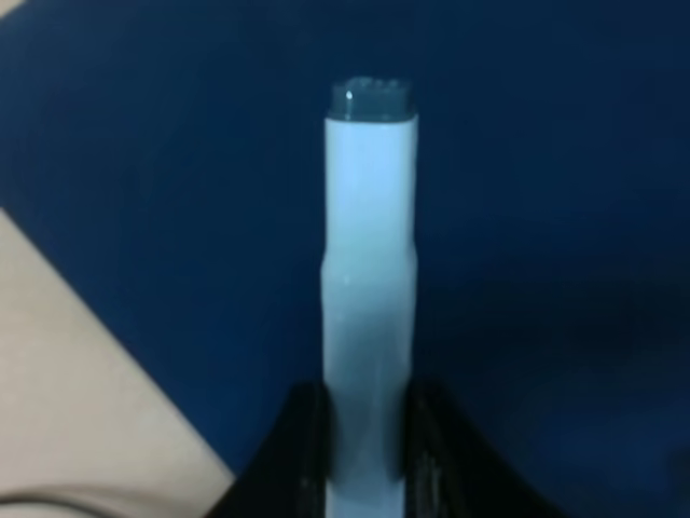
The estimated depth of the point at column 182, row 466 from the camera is 6.7 inches.
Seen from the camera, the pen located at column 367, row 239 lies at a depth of 3.9 inches.
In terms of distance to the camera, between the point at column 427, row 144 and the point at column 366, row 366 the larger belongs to the point at column 427, row 144.
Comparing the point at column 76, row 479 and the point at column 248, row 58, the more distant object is the point at column 76, row 479.
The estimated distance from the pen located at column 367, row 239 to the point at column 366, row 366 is 0.8 inches.
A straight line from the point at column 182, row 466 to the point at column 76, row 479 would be 1.0 inches long.
